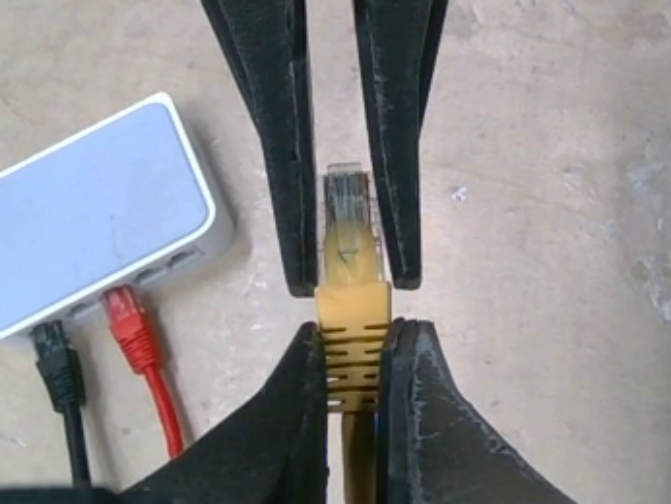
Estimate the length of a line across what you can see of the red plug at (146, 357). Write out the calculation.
Physical span ≈ 6.0 cm
Endpoints: (114, 290), (182, 432)
Span in pixels = √((182 - 114)² + (432 - 290)²) = 157 px
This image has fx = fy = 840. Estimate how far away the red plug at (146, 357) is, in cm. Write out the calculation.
Distance from the camera = focal length × physical span / span in pixels = 840 × 6.0 / 157 = 32.1 cm
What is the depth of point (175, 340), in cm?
32.5
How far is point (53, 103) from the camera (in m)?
0.378
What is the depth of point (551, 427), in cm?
29.2
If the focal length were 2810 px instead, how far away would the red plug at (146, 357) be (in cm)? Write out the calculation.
Distance from the camera = focal length × physical span / span in pixels = 2810 × 6.0 / 157 = 107.4 cm
